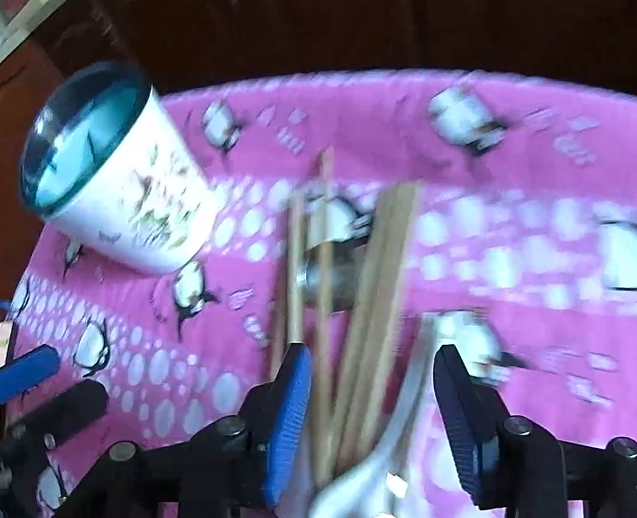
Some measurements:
Question: From this vantage point, how far off is the point at x=71, y=434?
Answer: 11.5cm.

Question: From this vantage point, how far off is the point at x=361, y=400?
Answer: 17.3cm.

Question: From this vantage point, how far off is the point at x=298, y=477?
Answer: 15.8cm.

Question: From this vantage point, how far off is the point at x=91, y=112?
Answer: 23.7cm.

Question: From this vantage point, how far off is the point at x=280, y=349?
Answer: 20.3cm.

Question: From this vantage point, how far off is the point at x=215, y=6?
Answer: 62.6cm.

